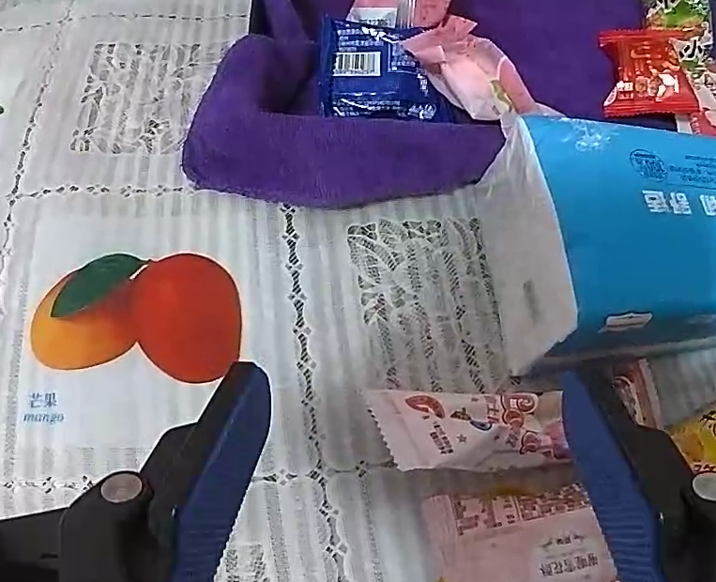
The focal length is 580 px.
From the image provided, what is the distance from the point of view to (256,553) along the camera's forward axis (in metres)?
0.173

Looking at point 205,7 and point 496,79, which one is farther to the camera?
point 205,7

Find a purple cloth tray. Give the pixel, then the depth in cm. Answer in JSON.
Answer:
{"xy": [275, 137], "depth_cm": 21.0}

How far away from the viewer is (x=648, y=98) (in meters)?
0.280

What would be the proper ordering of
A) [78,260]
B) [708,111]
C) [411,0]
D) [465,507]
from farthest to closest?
[708,111], [411,0], [78,260], [465,507]

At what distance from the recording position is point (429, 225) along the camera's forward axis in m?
0.240

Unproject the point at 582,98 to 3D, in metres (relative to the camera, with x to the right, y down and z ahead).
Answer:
(0.125, -0.107, 0.292)

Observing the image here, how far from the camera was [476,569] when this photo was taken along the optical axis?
6.58 inches

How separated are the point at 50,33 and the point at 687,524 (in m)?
0.343

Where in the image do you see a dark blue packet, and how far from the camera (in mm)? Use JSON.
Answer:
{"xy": [374, 73], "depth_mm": 249}

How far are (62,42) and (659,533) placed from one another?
1.074 feet

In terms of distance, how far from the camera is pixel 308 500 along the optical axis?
183 mm

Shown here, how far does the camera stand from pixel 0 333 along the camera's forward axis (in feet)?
0.628

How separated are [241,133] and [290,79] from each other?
0.054 m

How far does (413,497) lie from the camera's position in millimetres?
188

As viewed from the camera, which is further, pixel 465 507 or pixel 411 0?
pixel 411 0

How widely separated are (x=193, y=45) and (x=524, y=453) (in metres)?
0.248

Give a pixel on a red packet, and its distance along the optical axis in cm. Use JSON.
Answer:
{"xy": [647, 73], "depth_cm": 28.0}

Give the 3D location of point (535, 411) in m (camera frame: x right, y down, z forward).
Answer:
(0.056, 0.040, 0.178)

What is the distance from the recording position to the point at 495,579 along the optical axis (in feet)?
0.535
